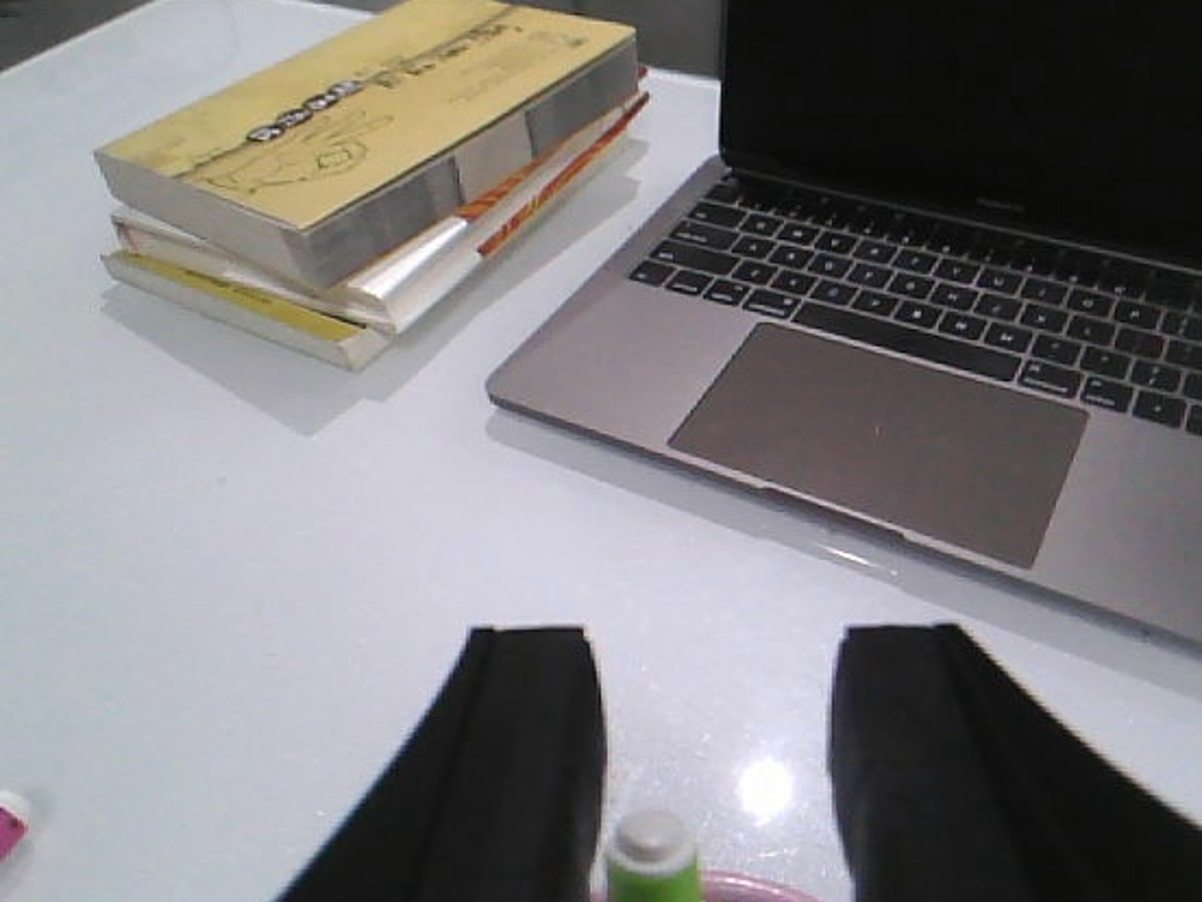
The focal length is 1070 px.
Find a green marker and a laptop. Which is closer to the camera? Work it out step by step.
Green marker: pixel (649, 857), depth ≈ 17.4 cm
Laptop: pixel (998, 293), depth ≈ 46.2 cm
Depths: 17.4 < 46.2
Closer to the camera: green marker
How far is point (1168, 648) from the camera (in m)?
0.337
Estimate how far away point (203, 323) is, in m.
0.486
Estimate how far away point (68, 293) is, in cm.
50.8
